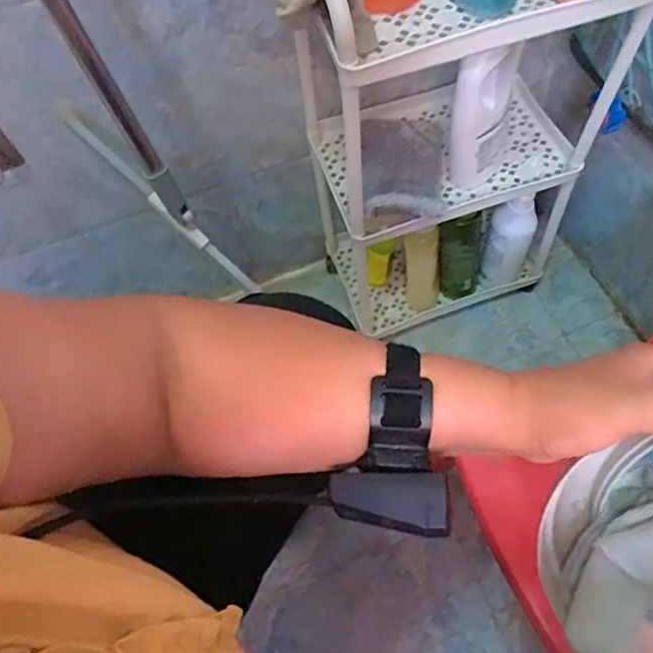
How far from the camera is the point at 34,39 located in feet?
1.812

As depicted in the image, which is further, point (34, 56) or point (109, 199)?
point (109, 199)

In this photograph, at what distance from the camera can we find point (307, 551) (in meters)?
0.813

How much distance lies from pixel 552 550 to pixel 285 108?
57.8 cm

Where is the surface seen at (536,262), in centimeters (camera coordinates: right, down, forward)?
(33.1, -10.0, 89.5)

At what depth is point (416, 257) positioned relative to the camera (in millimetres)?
887

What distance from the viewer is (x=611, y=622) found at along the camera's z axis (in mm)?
387

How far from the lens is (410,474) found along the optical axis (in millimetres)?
334

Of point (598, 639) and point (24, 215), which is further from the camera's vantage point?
point (24, 215)

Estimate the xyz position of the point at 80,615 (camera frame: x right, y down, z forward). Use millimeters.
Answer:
(-89, 105, 228)

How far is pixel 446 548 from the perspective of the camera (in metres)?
0.813

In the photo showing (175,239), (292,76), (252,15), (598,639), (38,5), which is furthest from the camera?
(175,239)

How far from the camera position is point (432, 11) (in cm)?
52.2

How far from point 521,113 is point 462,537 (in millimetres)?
589

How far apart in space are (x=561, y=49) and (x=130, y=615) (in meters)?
0.872

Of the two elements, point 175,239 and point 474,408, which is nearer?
point 474,408

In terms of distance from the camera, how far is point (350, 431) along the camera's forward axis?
1.113ft

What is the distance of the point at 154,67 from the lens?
63.1 centimetres

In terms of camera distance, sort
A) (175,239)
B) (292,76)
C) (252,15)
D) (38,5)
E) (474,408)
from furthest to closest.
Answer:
(175,239) → (292,76) → (252,15) → (38,5) → (474,408)

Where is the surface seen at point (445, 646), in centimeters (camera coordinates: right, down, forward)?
(14.9, 39.5, 74.2)

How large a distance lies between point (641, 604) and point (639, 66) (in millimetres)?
601

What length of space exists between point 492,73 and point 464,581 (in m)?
0.630

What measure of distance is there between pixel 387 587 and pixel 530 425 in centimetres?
54.7
